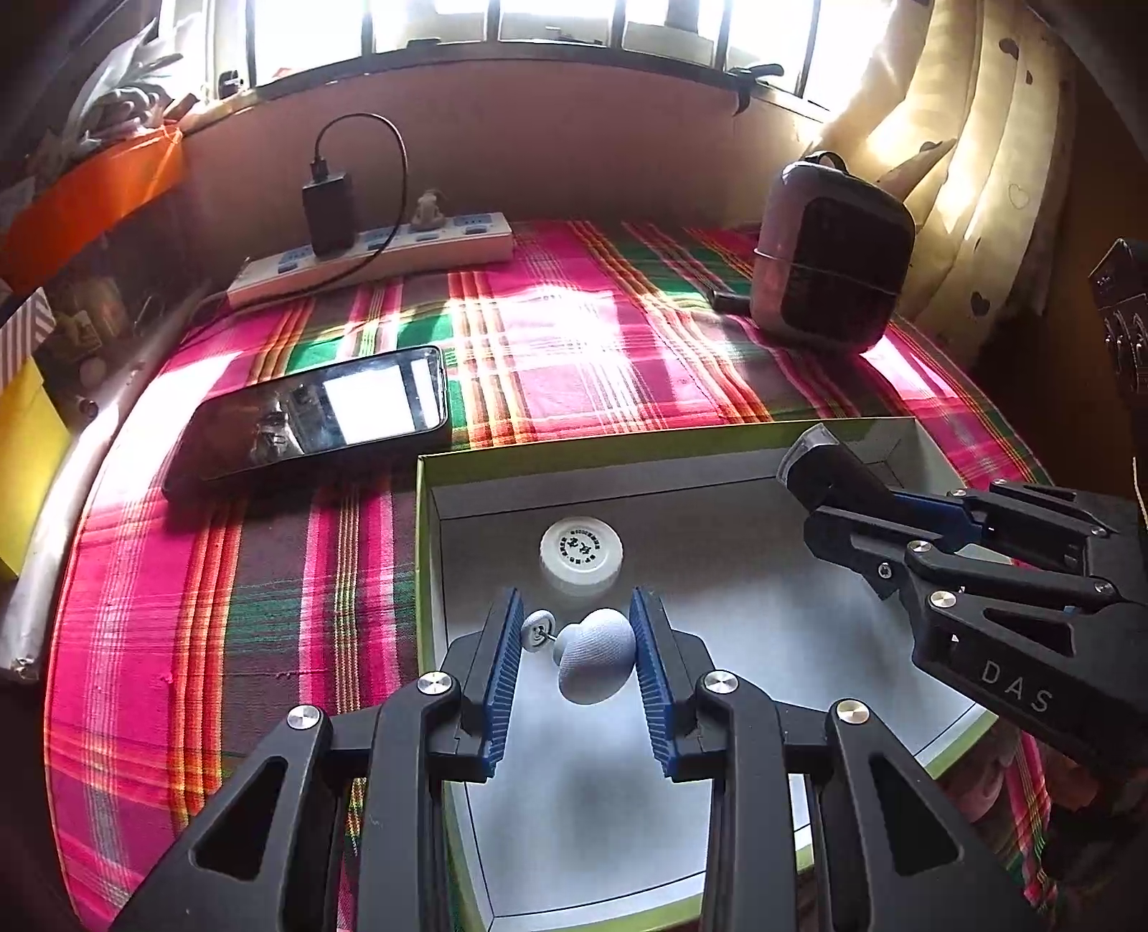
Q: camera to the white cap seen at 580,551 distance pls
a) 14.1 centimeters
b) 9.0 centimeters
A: a
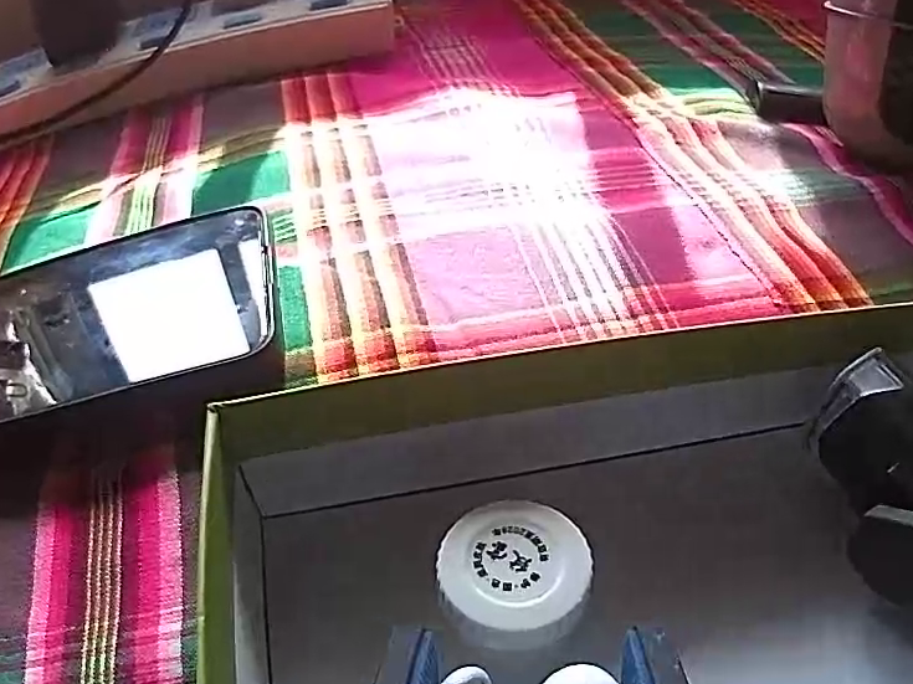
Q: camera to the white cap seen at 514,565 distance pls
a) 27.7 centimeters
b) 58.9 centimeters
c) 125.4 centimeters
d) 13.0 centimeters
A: d
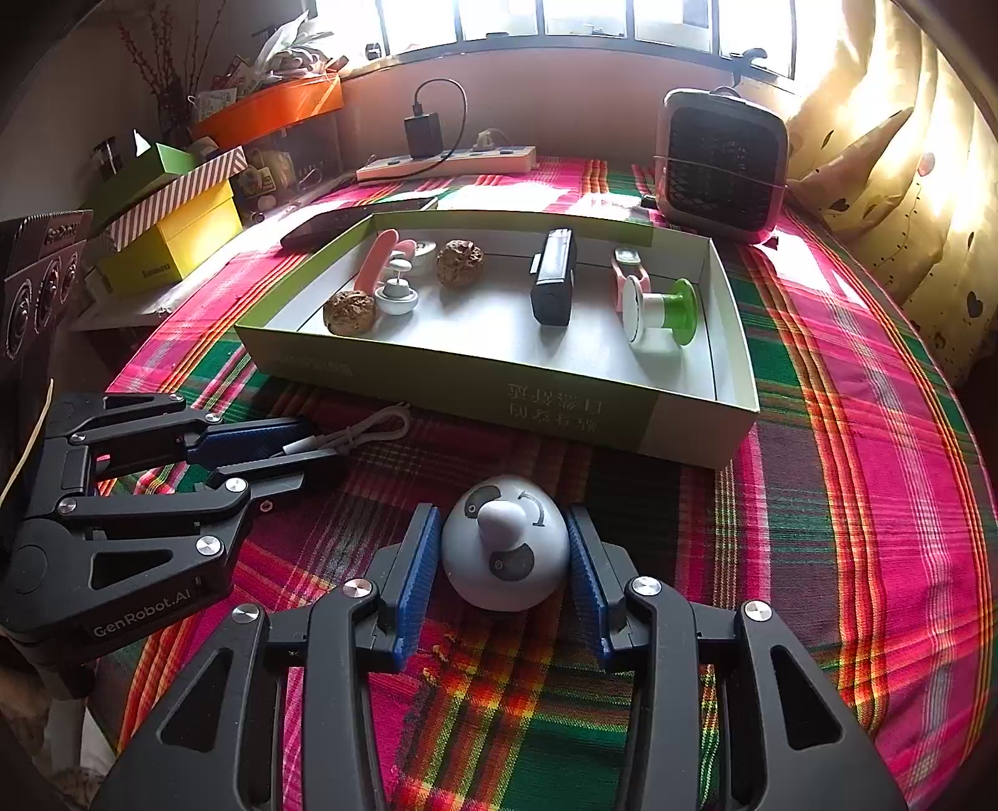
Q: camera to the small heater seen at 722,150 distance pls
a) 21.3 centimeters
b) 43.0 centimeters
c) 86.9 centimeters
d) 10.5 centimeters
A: a
